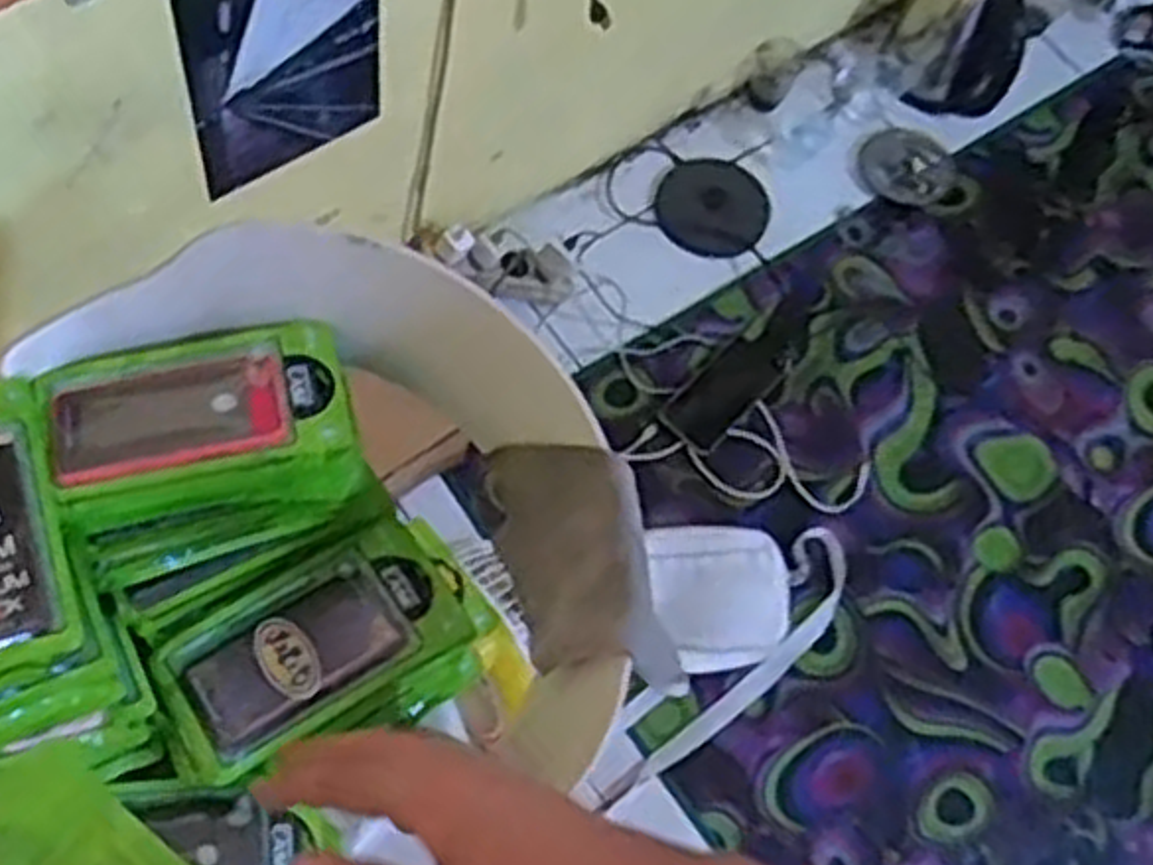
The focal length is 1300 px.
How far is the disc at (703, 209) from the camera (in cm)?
175.0
